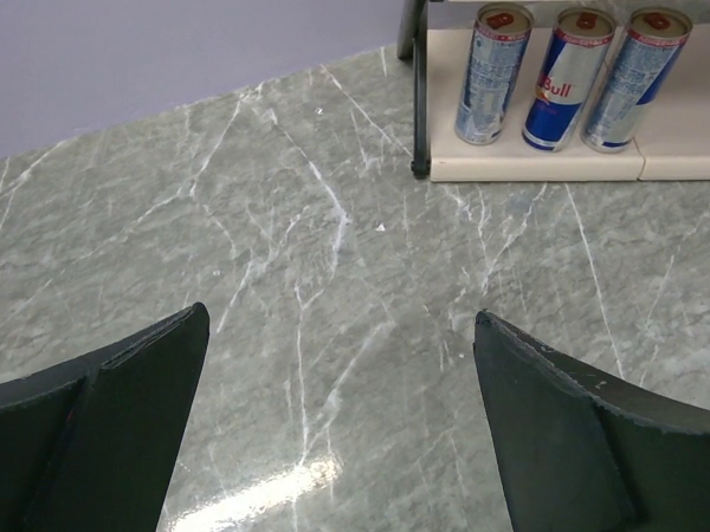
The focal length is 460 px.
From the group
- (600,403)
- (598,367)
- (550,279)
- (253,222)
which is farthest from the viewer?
(253,222)

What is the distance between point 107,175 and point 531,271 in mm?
498

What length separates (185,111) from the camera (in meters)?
0.60

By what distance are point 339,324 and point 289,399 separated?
0.08 metres

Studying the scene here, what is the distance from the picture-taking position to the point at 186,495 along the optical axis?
0.37 m

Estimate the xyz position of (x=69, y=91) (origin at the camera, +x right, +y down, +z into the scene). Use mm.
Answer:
(-344, -210, 554)

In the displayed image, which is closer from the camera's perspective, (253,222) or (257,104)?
(253,222)

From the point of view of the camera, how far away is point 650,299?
438 millimetres

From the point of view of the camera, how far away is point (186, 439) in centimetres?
39.6

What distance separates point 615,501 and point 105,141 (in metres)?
0.66

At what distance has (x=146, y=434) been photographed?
0.355 ft

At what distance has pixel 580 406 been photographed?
7.8cm

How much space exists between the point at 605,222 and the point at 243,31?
48.0cm

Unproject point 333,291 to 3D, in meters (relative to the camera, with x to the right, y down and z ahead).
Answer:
(-0.021, 0.025, 0.461)

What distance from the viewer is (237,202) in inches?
20.60

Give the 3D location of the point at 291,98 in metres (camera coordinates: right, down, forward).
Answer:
(-0.083, -0.220, 0.607)

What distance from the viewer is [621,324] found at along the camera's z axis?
42.7 cm

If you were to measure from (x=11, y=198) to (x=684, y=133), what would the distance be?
0.78 metres

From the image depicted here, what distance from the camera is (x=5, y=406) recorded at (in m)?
0.07

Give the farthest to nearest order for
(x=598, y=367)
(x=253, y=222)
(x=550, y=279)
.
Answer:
1. (x=253, y=222)
2. (x=550, y=279)
3. (x=598, y=367)

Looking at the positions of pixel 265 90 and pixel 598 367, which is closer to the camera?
pixel 598 367

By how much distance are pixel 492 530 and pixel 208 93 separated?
1.937 ft
